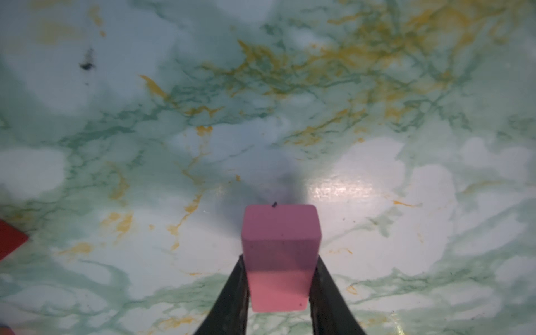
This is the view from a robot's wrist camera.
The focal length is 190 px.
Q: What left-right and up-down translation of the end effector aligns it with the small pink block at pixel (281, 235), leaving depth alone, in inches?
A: That's 0.1 inches right and 1.4 inches up.
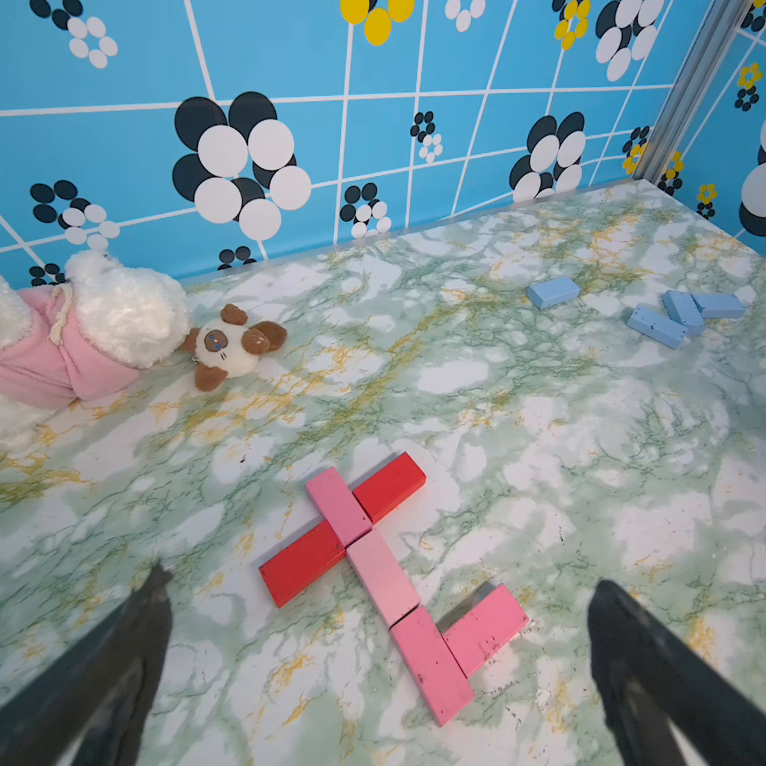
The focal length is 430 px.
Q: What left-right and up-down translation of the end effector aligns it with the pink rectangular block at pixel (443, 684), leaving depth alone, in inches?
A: That's 1.9 inches right and 9.0 inches down.
